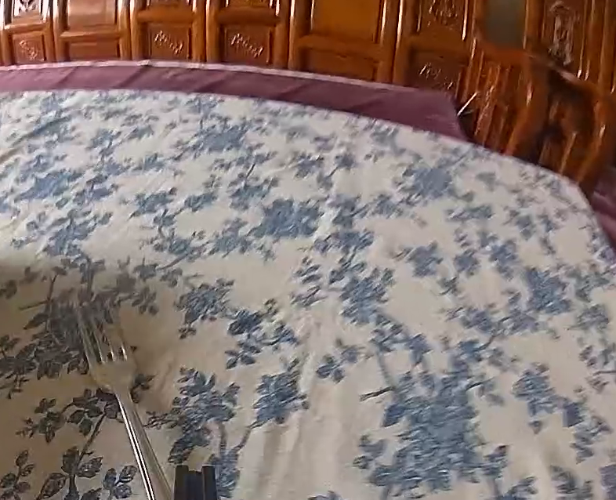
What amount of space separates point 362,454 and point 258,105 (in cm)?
49.5

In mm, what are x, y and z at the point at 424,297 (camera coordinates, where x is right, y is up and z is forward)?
(85, -31, 344)

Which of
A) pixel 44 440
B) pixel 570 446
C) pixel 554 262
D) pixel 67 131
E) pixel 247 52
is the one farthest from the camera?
pixel 247 52

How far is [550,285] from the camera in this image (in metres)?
0.39

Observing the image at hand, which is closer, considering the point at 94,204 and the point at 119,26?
the point at 94,204

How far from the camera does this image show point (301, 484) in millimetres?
213

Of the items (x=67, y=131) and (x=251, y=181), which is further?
(x=67, y=131)

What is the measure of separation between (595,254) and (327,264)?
0.32m

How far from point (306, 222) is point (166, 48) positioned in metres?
1.06

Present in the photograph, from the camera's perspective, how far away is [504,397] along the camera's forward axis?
0.28 metres

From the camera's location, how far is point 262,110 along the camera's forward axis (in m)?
0.61

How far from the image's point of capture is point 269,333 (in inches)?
11.49

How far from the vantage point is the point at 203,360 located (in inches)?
10.53

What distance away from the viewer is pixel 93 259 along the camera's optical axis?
1.084 ft

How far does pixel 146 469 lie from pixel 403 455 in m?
0.13

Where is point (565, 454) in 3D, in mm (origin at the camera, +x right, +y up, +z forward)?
(167, -111, 251)

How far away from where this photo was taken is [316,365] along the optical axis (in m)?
0.28

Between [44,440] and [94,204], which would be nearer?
[44,440]

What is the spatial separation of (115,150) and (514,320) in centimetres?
41.4

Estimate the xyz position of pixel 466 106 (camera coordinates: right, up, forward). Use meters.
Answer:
(0.370, 0.337, 1.033)

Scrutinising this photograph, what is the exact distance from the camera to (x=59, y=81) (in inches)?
42.16

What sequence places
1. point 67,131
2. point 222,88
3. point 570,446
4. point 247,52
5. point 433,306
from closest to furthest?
point 570,446 < point 433,306 < point 67,131 < point 222,88 < point 247,52
